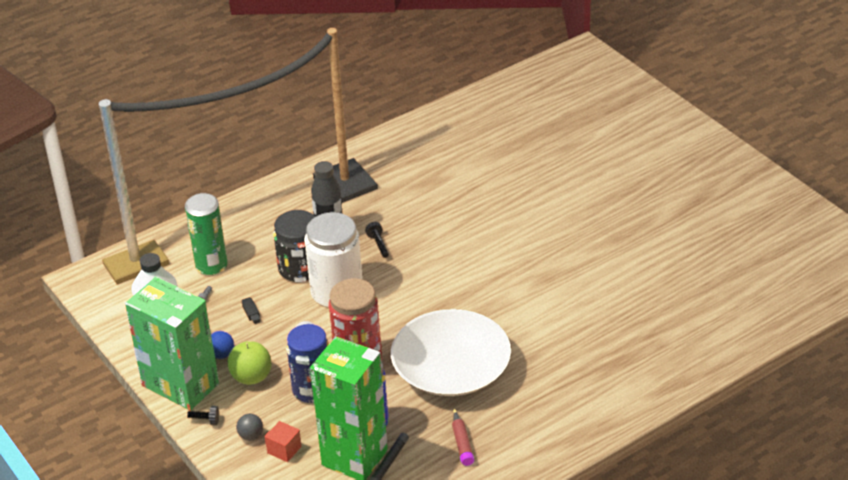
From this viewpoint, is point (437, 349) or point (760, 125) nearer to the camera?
point (437, 349)

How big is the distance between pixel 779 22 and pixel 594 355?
80.48 inches

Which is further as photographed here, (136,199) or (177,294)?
(136,199)

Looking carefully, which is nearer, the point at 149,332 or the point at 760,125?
the point at 149,332

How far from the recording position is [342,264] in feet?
8.853

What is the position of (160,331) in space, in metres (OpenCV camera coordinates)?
(-0.377, 0.131, 2.521)

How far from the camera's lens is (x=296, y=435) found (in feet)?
8.253

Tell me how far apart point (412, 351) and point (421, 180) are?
428 mm

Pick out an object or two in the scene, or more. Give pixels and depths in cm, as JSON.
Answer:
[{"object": "jar", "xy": [331, 253], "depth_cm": 268.2}, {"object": "marker", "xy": [462, 440], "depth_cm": 251.3}]

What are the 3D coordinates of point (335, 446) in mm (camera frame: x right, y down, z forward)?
(-124, 289, 2464)

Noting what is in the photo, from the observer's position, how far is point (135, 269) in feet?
9.269

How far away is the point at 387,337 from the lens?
8.877 ft

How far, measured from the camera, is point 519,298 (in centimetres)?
276.0

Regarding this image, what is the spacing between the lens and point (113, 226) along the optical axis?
12.970 ft

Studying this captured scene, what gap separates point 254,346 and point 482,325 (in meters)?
0.347

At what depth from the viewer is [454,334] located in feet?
8.813

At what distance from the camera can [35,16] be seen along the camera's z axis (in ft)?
15.135

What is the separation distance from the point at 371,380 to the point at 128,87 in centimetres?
214.0
